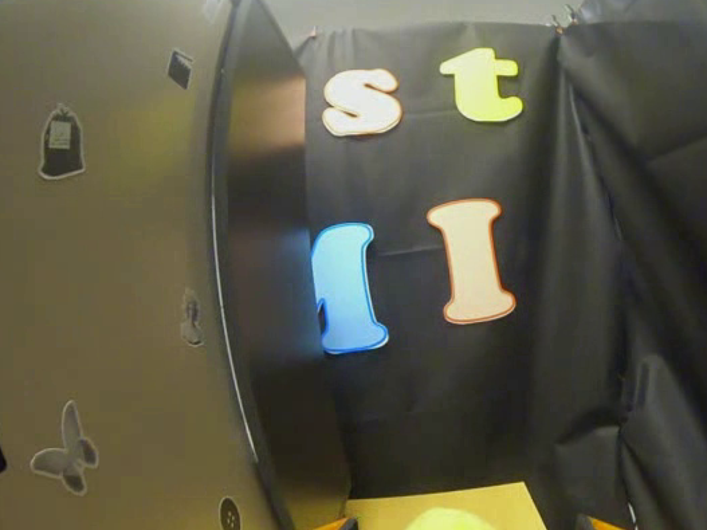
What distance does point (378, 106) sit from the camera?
980 millimetres

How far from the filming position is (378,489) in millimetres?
835

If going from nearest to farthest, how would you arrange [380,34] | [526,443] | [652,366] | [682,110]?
[682,110]
[652,366]
[526,443]
[380,34]

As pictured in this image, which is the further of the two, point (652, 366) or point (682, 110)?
point (652, 366)

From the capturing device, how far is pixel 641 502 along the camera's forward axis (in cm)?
60.9

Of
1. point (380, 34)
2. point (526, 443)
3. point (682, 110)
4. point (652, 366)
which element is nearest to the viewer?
point (682, 110)

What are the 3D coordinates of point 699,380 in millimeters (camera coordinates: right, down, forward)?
(581, 201, 520)

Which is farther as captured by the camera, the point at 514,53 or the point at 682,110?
the point at 514,53

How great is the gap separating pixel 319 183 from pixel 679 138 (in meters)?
0.726

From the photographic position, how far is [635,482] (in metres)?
0.644

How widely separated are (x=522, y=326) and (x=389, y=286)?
12.09 inches

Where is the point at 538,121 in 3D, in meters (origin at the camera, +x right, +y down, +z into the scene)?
(0.417, -0.419, 0.923)

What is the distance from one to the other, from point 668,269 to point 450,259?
1.480 feet

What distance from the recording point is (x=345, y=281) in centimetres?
88.4

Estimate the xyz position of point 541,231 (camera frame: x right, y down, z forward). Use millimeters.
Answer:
(413, -98, 891)

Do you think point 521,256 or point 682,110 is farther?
point 521,256

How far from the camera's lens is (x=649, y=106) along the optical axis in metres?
0.562

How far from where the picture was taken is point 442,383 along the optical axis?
0.862 meters

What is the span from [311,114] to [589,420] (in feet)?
3.445

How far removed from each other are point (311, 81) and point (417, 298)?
0.690 m

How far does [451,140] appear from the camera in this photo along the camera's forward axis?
0.944m

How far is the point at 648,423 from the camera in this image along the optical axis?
652 mm

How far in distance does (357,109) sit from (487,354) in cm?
72.5
